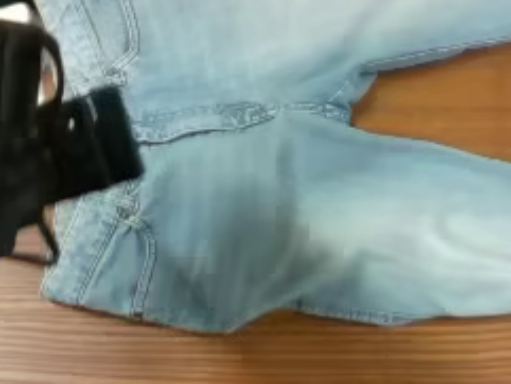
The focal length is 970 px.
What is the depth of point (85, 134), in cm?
64.1
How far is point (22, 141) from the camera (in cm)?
59.3
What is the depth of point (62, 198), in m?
0.653
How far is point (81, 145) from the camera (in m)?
0.643
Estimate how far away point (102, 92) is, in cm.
66.1
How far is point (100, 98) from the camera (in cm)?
66.2
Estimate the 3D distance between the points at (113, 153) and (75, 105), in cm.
4.5
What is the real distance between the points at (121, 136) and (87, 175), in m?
0.036
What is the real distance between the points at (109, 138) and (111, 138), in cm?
0.1
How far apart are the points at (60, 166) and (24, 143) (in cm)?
4.4
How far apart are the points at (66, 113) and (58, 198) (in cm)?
5.8
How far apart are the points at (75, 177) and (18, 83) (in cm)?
12.1
